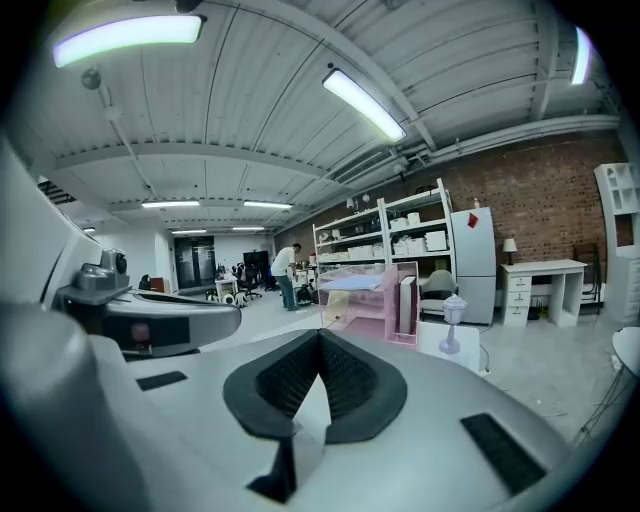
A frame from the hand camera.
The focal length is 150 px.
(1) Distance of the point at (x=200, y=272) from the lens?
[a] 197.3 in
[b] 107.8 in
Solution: a
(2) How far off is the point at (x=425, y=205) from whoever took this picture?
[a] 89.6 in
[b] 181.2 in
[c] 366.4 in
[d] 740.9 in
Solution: a
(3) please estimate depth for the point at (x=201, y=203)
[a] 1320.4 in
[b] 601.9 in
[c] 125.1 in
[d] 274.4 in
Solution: c
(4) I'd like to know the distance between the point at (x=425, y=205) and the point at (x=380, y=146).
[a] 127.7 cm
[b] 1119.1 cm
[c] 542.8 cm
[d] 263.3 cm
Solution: a
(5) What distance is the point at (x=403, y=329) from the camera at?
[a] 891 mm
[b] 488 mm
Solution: b
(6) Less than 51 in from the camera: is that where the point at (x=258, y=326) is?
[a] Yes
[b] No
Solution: b
